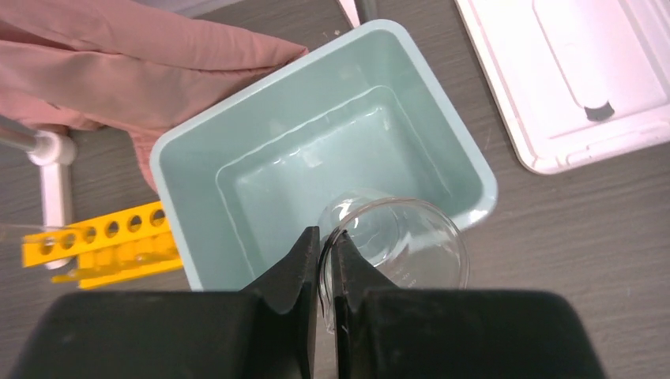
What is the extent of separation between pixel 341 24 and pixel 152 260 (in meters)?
0.428

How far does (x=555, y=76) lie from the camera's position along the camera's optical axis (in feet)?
1.393

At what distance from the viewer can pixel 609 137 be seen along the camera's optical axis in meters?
0.399

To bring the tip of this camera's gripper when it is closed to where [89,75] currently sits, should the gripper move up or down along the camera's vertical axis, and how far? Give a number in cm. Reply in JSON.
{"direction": "up", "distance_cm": 10.2}

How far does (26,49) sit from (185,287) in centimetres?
34.9

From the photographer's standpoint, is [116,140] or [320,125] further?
[116,140]

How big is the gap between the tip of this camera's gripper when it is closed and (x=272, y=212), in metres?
0.324

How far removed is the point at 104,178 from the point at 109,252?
13.5 cm

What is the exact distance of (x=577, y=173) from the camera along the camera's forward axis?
404 mm

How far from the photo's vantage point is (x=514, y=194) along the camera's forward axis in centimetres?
41.4

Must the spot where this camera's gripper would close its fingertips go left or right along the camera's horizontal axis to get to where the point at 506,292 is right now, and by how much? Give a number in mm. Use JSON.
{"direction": "right", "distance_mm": 21}

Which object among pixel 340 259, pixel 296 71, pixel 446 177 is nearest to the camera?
pixel 340 259

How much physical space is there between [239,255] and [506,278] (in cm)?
32.1

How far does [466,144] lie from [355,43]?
0.147m

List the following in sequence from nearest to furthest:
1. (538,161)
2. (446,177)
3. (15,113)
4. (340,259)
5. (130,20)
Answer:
(340,259) → (130,20) → (446,177) → (538,161) → (15,113)

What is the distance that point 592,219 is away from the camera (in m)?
0.394

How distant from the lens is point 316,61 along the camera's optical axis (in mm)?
334

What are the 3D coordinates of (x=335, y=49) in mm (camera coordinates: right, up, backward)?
(4, 141, -331)

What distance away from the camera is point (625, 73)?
40.6cm

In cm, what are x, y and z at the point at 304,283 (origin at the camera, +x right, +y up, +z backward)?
(-0.7, -2.2, -8.5)

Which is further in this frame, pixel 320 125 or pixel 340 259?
pixel 320 125

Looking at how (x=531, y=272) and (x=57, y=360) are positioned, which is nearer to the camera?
(x=57, y=360)

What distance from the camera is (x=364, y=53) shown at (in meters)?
0.354

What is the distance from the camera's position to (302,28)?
1.652ft

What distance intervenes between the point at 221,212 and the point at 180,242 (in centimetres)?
9.8

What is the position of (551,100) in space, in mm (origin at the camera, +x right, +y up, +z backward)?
(275, 116, -421)

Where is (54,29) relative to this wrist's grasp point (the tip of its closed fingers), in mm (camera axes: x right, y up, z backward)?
(-160, 115, -50)
